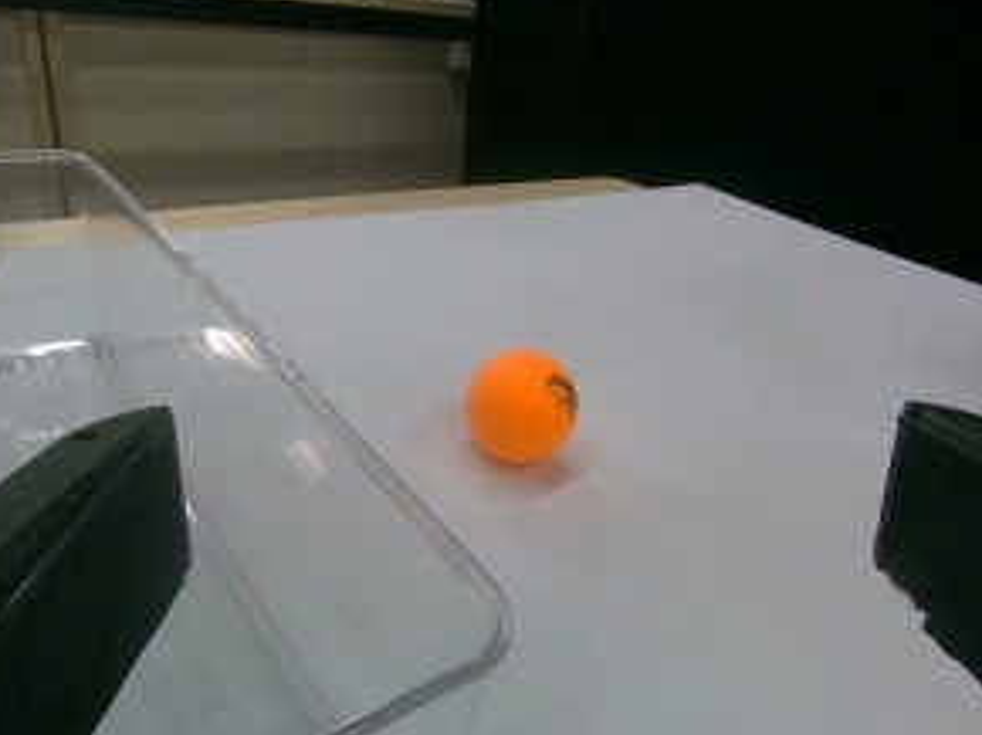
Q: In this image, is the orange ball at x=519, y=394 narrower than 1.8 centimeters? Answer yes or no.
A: no
